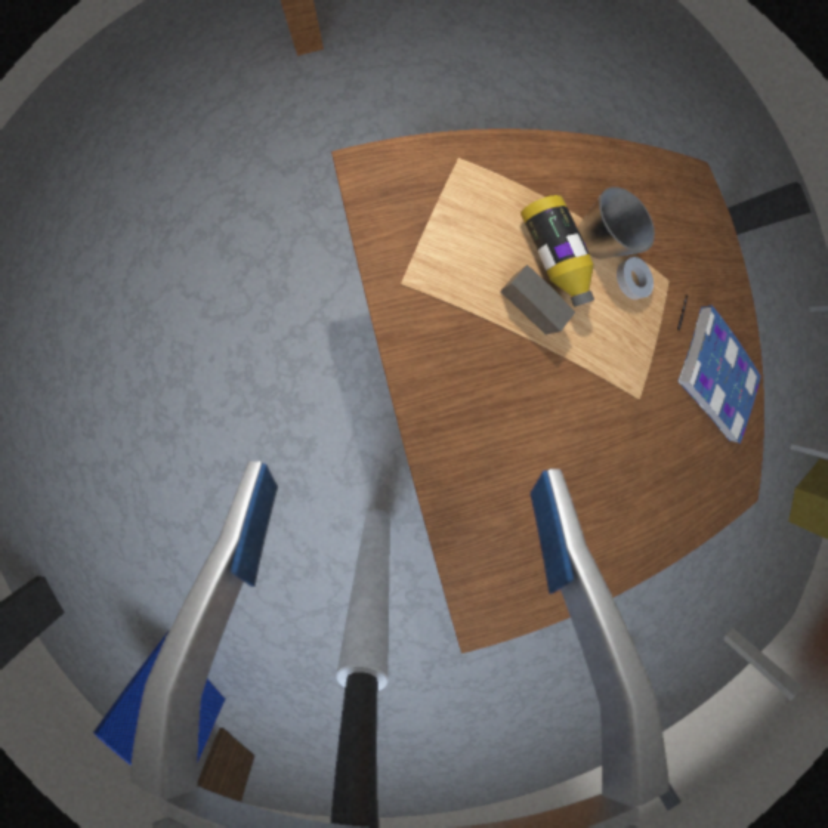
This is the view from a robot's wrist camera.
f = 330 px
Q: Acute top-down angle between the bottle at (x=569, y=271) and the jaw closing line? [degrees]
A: 66
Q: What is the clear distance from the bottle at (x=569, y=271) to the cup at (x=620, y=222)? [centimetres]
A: 2
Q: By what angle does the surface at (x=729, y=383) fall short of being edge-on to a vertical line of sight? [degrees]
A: 90
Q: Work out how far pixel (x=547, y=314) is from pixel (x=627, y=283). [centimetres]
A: 16
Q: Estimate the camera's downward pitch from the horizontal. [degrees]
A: 82
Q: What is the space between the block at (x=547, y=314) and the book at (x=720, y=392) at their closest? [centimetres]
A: 25
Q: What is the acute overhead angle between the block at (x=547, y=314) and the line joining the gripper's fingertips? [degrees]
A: 38
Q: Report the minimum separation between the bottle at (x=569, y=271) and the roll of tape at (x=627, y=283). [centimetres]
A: 7
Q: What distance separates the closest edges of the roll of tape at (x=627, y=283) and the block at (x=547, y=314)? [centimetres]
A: 12
